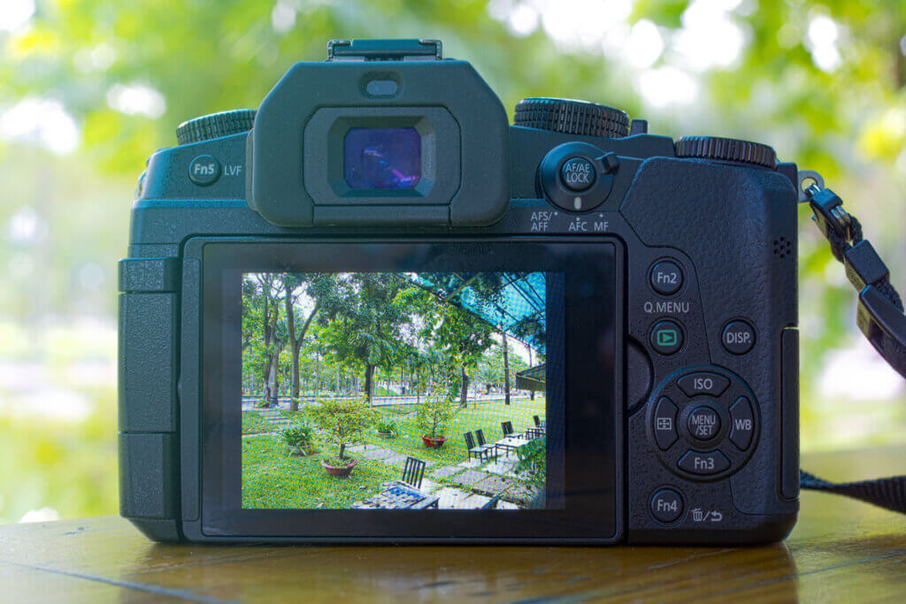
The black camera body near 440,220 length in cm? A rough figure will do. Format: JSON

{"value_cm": 13}

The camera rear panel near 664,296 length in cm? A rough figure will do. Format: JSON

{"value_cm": 13}

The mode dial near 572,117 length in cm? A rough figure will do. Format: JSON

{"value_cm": 2}

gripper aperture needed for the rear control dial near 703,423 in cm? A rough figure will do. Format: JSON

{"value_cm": 2}

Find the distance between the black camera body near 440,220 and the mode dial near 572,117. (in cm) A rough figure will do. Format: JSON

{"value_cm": 4}

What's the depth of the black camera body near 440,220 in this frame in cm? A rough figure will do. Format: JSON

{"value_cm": 24}

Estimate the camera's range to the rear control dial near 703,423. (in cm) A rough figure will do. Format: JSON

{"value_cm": 25}

